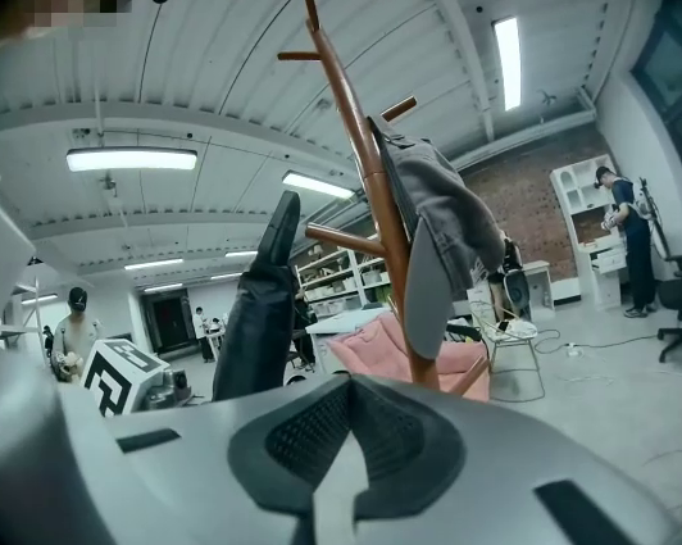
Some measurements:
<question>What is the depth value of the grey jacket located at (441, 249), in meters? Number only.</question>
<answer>0.151</answer>
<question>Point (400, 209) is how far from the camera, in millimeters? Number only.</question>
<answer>196</answer>
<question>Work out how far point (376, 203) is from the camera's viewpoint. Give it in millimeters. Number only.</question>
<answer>208</answer>
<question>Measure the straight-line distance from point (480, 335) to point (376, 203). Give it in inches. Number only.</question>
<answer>60.6</answer>
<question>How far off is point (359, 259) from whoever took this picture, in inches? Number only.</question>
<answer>149.7</answer>
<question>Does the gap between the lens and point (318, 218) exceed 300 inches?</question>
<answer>nope</answer>
